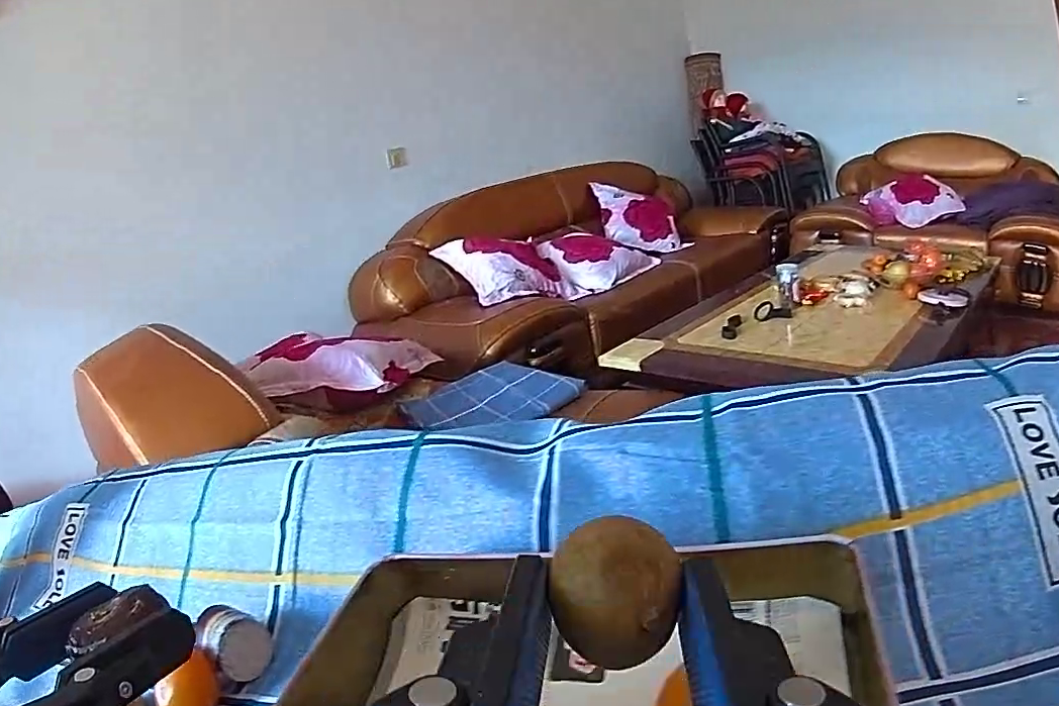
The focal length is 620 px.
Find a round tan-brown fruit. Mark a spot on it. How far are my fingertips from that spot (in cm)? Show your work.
Where the fingertips would meet: at (613, 583), depth ≈ 12.9 cm
Round tan-brown fruit: at (614, 572), depth ≈ 10.8 cm
Ahead = object depth − fingertip depth = 10.8 − 12.9 = -2.1 cm
Right of the fingertips ≈ 0.0 cm
Down from the fingertips ≈ -0.8 cm
Distance = √(ahead² + right² + down²) = √((-2.1)² + 0.0² + (-0.8)²) = 2.2 cm
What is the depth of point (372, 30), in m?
2.28
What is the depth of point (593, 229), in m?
2.93
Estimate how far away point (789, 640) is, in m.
0.23
